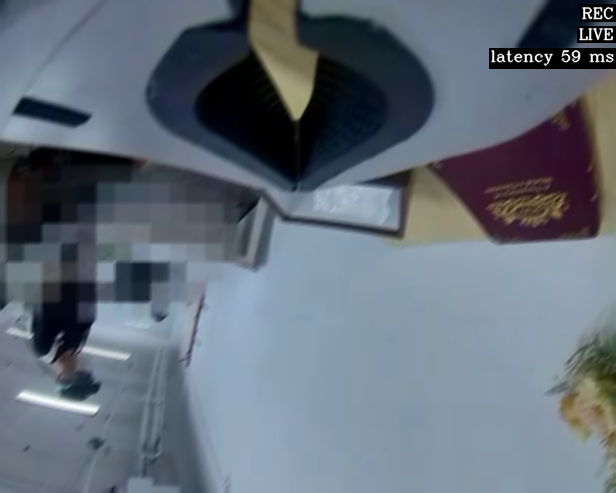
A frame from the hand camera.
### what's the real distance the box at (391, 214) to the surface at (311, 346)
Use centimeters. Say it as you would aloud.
Fifty-six centimetres.

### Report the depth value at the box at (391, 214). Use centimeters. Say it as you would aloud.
Thirty-one centimetres.

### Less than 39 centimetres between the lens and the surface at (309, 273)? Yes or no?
No.

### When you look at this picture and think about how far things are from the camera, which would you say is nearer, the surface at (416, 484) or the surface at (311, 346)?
The surface at (416, 484).

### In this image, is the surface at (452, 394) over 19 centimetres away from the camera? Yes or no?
Yes.

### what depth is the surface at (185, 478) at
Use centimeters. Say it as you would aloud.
One hundred forty-five centimetres.

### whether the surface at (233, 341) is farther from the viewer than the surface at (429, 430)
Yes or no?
Yes.

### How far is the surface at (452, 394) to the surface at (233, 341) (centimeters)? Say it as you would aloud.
One hundred thirty-one centimetres.

